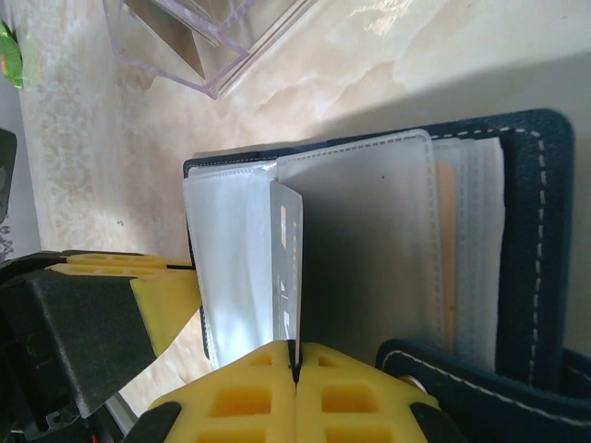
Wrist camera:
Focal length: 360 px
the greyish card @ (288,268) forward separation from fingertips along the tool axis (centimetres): 2
